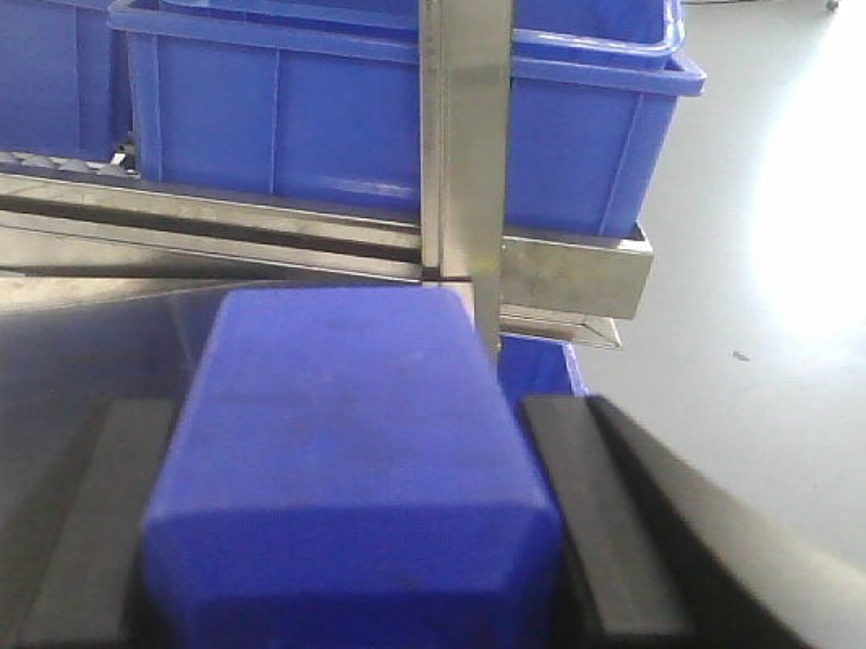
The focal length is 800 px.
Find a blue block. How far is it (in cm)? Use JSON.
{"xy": [353, 496], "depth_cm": 7.9}
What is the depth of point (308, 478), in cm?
8.2
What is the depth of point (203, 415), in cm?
9.4
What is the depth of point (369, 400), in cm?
9.6
